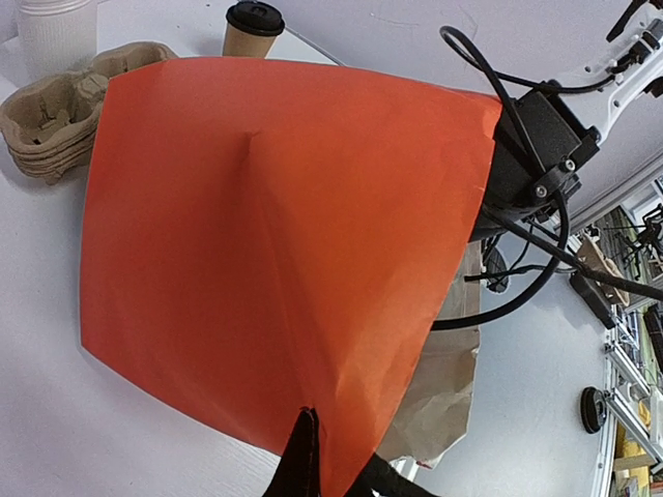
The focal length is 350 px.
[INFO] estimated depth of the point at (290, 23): 26.1 in
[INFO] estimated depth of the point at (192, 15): 21.3 in
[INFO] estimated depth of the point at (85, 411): 8.9 in
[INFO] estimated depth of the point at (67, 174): 12.3 in
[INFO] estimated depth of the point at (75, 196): 12.1 in
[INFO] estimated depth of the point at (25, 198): 11.0 in
